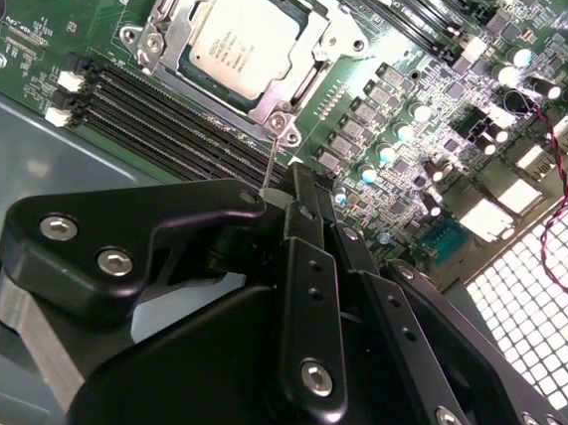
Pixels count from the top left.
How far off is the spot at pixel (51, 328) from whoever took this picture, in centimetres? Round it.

~6 cm

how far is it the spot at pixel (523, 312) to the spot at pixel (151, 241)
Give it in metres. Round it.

~0.17 m

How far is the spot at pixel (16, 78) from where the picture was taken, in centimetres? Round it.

~20 cm

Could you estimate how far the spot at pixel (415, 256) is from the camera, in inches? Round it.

~10 in

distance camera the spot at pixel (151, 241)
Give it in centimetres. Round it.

~8 cm

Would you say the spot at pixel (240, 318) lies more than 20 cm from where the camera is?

No

